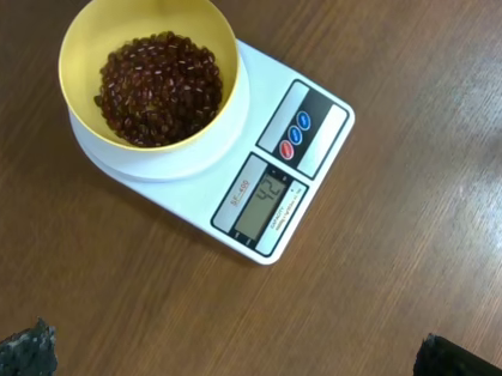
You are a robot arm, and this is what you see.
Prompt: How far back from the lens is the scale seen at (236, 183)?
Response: About 31.1 cm

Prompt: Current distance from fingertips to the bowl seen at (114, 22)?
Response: About 27.1 cm

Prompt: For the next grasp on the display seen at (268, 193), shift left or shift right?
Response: Right

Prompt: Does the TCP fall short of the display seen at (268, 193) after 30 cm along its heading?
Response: No

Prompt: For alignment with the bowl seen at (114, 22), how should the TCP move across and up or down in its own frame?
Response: Left by 9.2 cm / up by 7.5 cm

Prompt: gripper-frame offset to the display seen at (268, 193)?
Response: Right by 2.2 cm / down by 4.9 cm / forward by 21.9 cm

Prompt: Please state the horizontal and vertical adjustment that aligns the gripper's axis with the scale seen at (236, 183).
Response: Left by 0.4 cm / down by 4.1 cm

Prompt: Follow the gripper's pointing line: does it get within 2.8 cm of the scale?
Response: No

